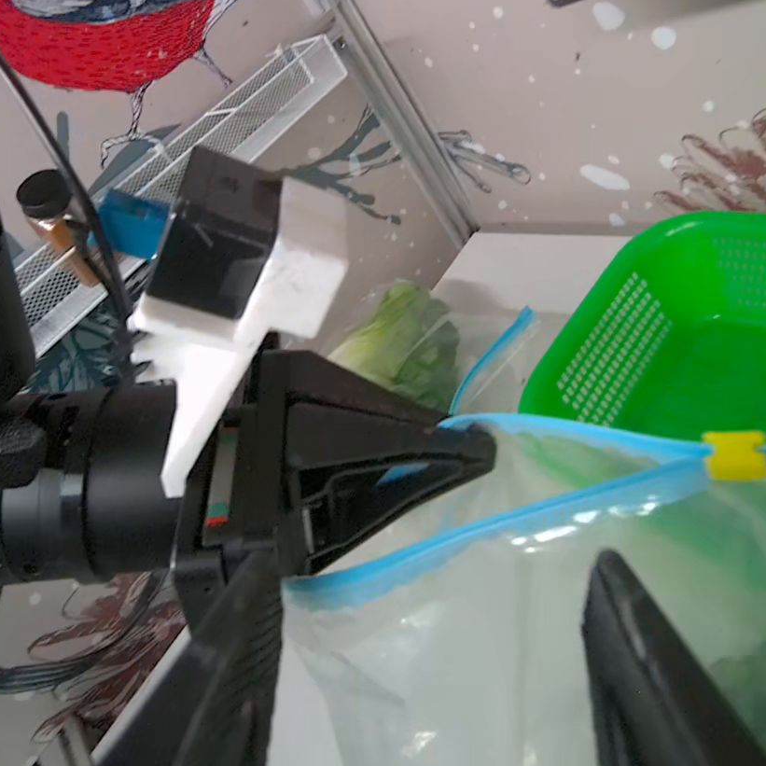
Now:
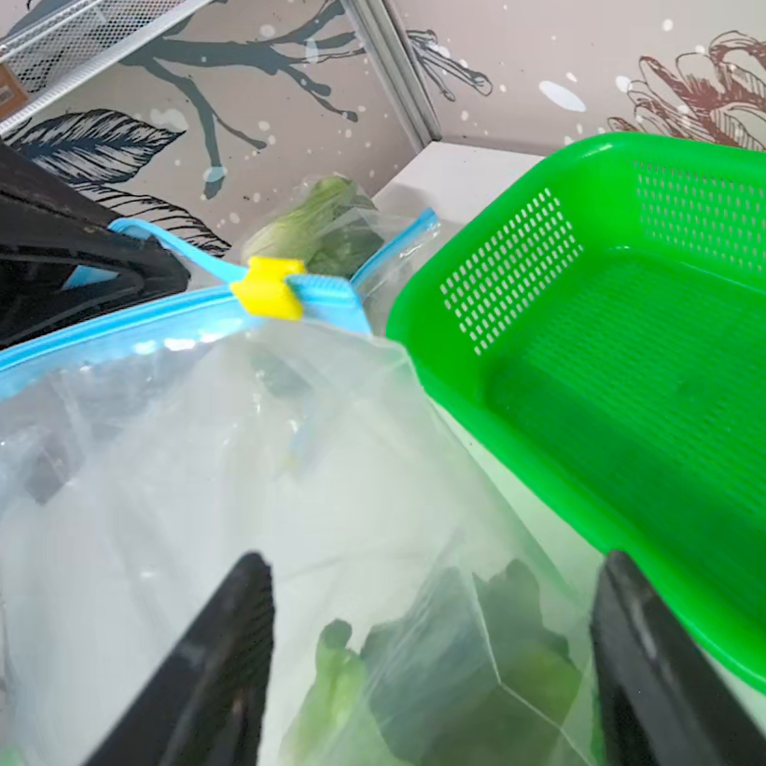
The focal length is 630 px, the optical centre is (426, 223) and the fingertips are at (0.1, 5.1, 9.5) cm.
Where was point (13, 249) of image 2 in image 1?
[379, 461]
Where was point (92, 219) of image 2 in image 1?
[425, 420]
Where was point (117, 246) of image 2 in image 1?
[449, 442]
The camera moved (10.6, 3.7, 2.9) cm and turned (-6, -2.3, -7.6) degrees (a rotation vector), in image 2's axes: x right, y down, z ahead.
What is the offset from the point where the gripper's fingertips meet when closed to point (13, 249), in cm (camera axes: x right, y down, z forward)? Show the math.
Same point in image 1: (379, 461)
Lens distortion: small
With the camera's turn undone = (379, 461) rotated by (6, 2.3, 7.6) degrees = (380, 382)
Disparity in x = 380 - 13 = 367 px
Pixels from centre = 380 - 426 = -46 px
Depth = (focal length * move right - pixels from centre * move ahead) / disparity = (630 * 10.6 - (-46) * 2.9) / 367 = (6678 - (-133.4)) / 367 = 6811.4 / 367 = 18.6 cm
Right of the camera = (x - centre x) * depth / focal length = (13 - 426) * 18.6 / 630 = -12.2 cm
Down from the camera = (y - centre y) * depth / focal length = (249 - 223) * 18.6 / 630 = 0.8 cm
Offset = (right, down, depth) - fingertips = (-12.2, 0.8, 18.6) - (0.1, 5.1, 9.5) = (-12.3, -4.3, 9.1) cm
Between the fingers? no
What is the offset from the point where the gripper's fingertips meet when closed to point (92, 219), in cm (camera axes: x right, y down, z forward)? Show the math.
Same point in image 1: (425, 420)
Lens distortion: small
With the camera's turn undone = (425, 420) rotated by (6, 2.3, 7.6) degrees = (429, 350)
Disparity in x = 429 - 92 = 337 px
Pixels from centre = 429 - 426 = 3 px
Depth = (focal length * move right - pixels from centre * move ahead) / disparity = (630 * 10.6 - 3 * 2.9) / 337 = (6678 - 8.7) / 337 = 6669.3 / 337 = 19.8 cm
Right of the camera = (x - centre x) * depth / focal length = (92 - 426) * 19.8 / 630 = -10.5 cm
Down from the camera = (y - centre y) * depth / focal length = (219 - 223) * 19.8 / 630 = -0.1 cm
Offset = (right, down, depth) - fingertips = (-10.5, -0.1, 19.8) - (0.1, 5.1, 9.5) = (-10.6, -5.2, 10.3) cm
Between the fingers? no
